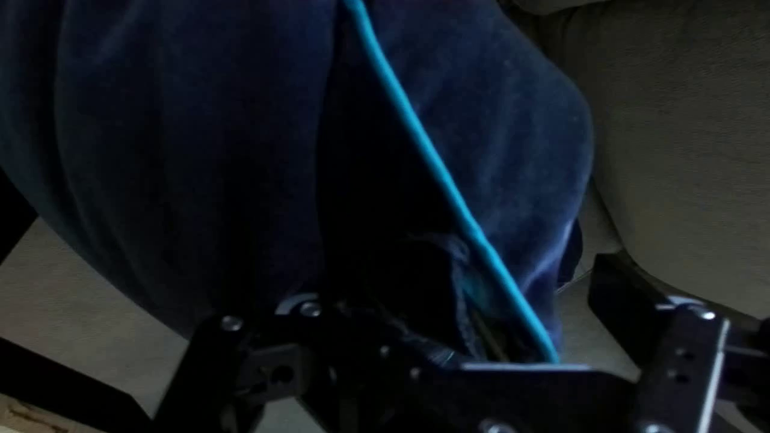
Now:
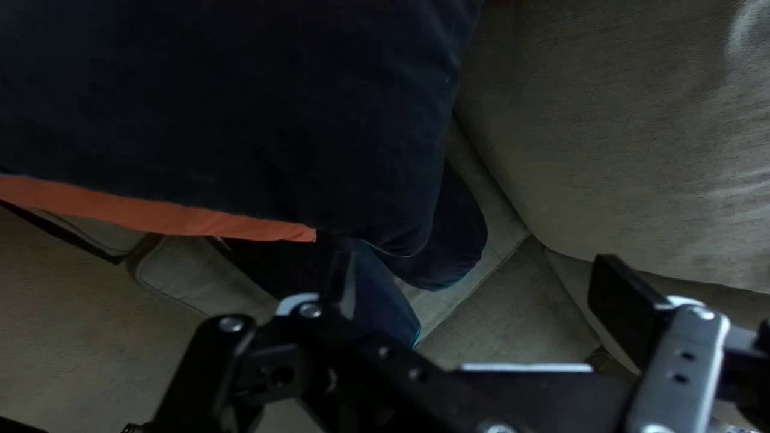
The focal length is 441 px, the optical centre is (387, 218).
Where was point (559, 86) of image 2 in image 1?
[722, 116]
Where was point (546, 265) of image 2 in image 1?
hidden
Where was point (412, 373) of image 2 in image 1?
on the gripper
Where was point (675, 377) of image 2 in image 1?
on the gripper
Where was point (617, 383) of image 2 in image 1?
on the gripper
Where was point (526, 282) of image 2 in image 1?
hidden
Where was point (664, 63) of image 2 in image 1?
out of view
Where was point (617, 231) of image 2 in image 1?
[745, 280]
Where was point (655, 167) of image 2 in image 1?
out of view
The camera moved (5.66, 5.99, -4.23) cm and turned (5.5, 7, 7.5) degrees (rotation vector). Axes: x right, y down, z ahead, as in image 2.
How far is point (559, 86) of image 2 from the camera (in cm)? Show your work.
Same point in image 1: (722, 116)
Lens distortion: small
Without the rotation = (722, 116) rotated by (-5.5, -7, -7.5) degrees = (627, 130)
Shift in x = 627 - 559 = 68 px
Pixels from centre = 627 - 387 = 240 px
Depth = (focal length * move right - pixels from centre * move ahead) / shift = (441 * 5.66 - 240 * (-4.23)) / 68 = (2496.06 - (-1015.2)) / 68 = 3511.26 / 68 = 51.6 cm
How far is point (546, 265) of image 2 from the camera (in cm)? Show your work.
Same point in image 1: hidden, so can't triangulate
Depth ~ 104.9 cm
